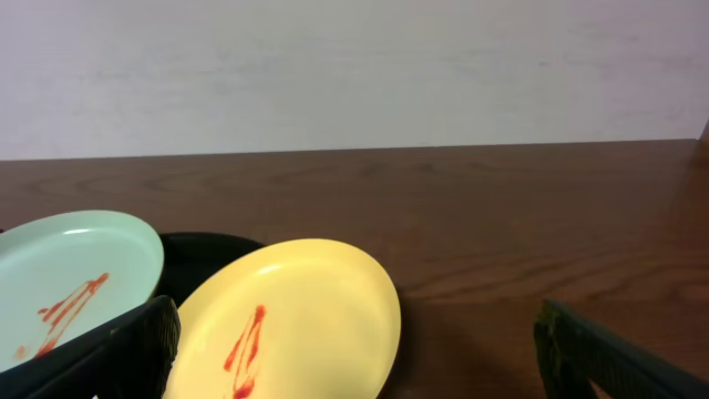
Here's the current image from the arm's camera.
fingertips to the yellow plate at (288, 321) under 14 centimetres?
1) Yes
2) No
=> 2)
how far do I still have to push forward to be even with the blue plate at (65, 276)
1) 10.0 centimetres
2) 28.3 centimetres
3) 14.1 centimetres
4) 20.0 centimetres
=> 4)
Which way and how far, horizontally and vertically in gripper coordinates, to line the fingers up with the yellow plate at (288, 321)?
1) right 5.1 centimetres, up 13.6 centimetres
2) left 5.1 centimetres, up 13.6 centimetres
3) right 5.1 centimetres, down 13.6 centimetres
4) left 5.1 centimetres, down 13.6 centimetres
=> 4)
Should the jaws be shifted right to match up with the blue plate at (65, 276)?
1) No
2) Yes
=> 1)
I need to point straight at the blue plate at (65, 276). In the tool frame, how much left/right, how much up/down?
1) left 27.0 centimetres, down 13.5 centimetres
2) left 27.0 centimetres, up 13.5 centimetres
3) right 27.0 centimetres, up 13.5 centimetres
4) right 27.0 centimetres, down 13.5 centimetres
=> 1)
